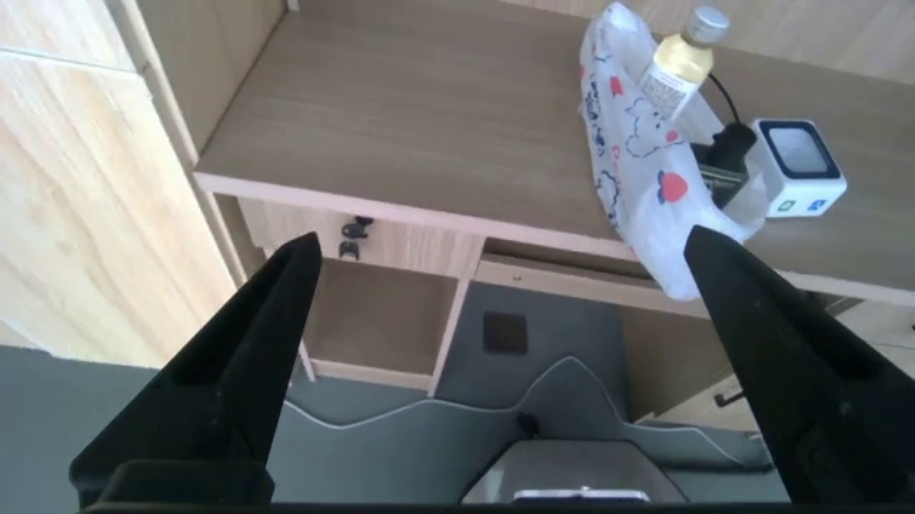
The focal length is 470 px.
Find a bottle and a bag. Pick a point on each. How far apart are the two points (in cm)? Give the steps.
Bottle: pixel (678, 69), depth ≈ 50.0 cm
Bag: pixel (655, 199), depth ≈ 42.9 cm
Offset across the image ≈ 16.4 cm
Depth offset = 50.0 − 42.9 = 7.1 cm
Straight-line distance = √(offset across the image² + depth offset²) = √(16.4² + 7.1²) = 17.9 cm
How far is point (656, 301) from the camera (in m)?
0.639
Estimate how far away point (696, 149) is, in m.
0.477
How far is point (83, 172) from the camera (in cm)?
48.3
